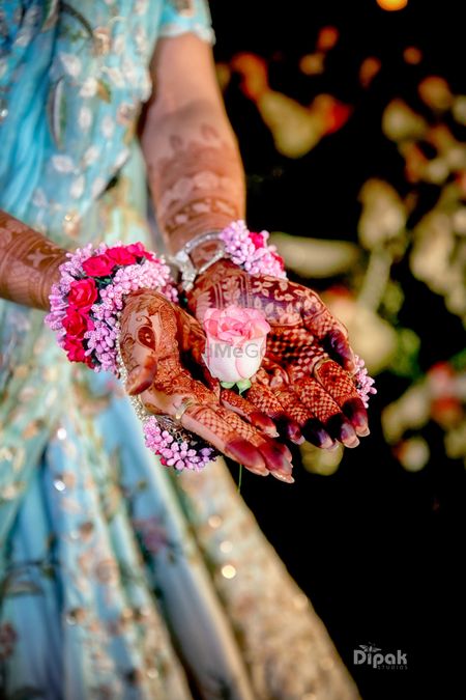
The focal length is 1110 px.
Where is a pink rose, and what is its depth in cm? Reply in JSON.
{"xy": [234, 342], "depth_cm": 69.9}
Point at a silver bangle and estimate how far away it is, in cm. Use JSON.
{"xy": [187, 260], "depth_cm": 88.4}
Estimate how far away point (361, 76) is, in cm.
130.4
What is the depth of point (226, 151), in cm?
99.0
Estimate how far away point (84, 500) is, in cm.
95.9
